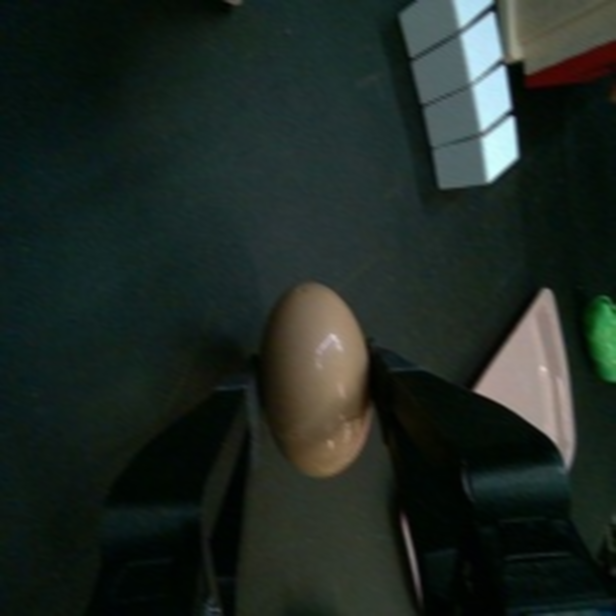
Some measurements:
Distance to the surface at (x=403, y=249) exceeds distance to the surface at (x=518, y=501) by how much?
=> ~0.148 meters
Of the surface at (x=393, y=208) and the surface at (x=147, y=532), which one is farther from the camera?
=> The surface at (x=393, y=208)
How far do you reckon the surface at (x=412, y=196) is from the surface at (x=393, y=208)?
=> ~0.017 meters
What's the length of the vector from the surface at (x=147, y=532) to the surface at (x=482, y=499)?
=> ~0.063 meters
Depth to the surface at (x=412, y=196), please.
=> ~0.223 meters
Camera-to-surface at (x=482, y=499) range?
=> ~0.072 meters
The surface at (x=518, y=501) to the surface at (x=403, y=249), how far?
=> ~0.159 meters
